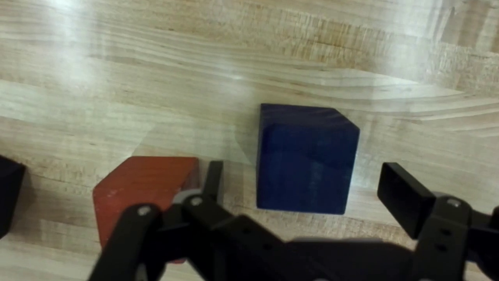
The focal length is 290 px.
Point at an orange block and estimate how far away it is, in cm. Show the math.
Position in the image: (146, 180)
Edges: (96, 214), (191, 157)
Span in pixels = √((191 − 96)² + (214 − 157)²) = 111 px
Real span ≈ 6.7 cm
Depth = focal length × real span ÷ span in pixels = 290 × 6.7 ÷ 111 = 17.5 cm
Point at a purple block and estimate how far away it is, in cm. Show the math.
Position in the image: (309, 136)
Edges: (258, 155), (354, 162)
Span in pixels = √((354 − 258)² + (162 − 155)²) = 96 px
Real span ≈ 5.0 cm
Depth = focal length × real span ÷ span in pixels = 290 × 5.0 ÷ 96 = 15.1 cm
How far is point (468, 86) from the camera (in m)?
0.182
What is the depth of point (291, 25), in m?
0.175
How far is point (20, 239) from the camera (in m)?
0.232
